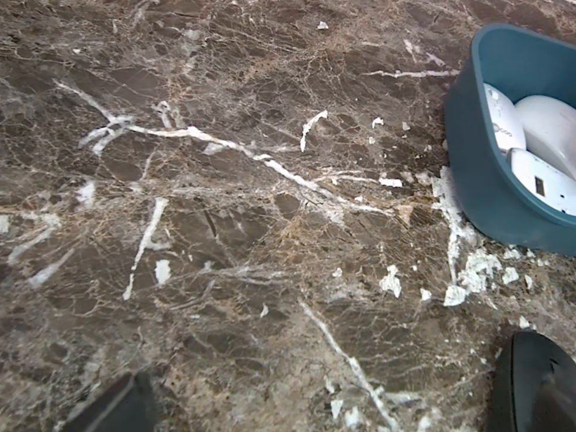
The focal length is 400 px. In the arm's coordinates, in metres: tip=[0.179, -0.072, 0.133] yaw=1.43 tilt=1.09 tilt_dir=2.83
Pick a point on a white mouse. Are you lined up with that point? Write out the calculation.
White mouse: pixel (558, 131)
Going straight down, the gripper lands at: (261, 425)
Gap right in the picture ~ 0.215 m
Gap up in the picture ~ 0.192 m
Picture right, in the arm's axes = (cos(yaw), sin(yaw)) = (cos(1.43), sin(1.43)) = (0.140, 0.990)
Picture up, in the arm's axes = (-sin(yaw), cos(yaw)) = (-0.990, 0.140)
Move = gap right * picture right + gap up * picture up = 0.215 * (0.140, 0.990) + 0.192 * (-0.990, 0.140) = (-0.160, 0.240) m
Target = tip + move = (0.179, -0.072) + (-0.160, 0.240) = (0.019, 0.168) m
Distance to move = sqrt((-0.160)**2 + 0.240**2) = 0.288 m
Lined up (within 0.02 m)? 0.288 >= 0.02, so no
